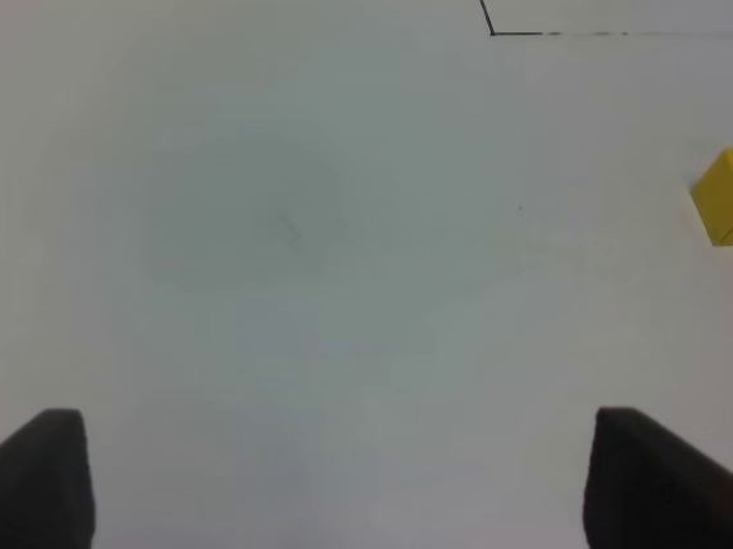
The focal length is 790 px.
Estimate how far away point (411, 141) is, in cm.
46.3
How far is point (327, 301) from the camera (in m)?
0.399
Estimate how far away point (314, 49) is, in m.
0.501
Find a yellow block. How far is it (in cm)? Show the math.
Location: (714, 189)
Edges: (712, 165), (712, 244)
Apparent size = 244 - 165 = 79 px
True size ≈ 4.4 cm
Distance from the camera = focal length · true size / apparent size = 790 · 4.4 / 79 = 44.0 cm
